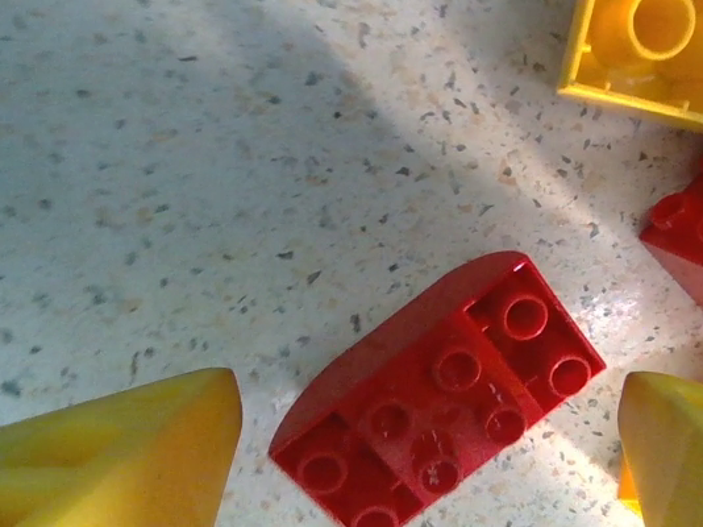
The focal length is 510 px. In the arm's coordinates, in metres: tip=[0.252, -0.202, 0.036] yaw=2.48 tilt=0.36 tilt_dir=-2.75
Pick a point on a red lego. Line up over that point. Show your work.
Red lego: at (445, 385)
Going straight down, the gripper lands at: (427, 395)
Offset right in the picture ≈ 0.003 m
Offset up in the picture ≈ 0.003 m
Picture right, in the arm's axes = (cos(yaw), sin(yaw)) = (cos(2.48), sin(2.48)) = (-0.789, 0.614)
Picture up, in the arm's axes = (-sin(yaw), cos(yaw)) = (-0.614, -0.789)
Move = offset right × picture right + offset up × picture up = 0.003 × (-0.789, 0.614) + 0.003 × (-0.614, -0.789) = (-0.004, -0.001) m
Target = tip + move = (0.252, -0.202) + (-0.004, -0.001) = (0.248, -0.203) m
Length of the move = √((-0.004)² + (-0.001)²) = 0.004 m
Lined up already (within 0.02 m)? 0.004 < 0.02, so yes
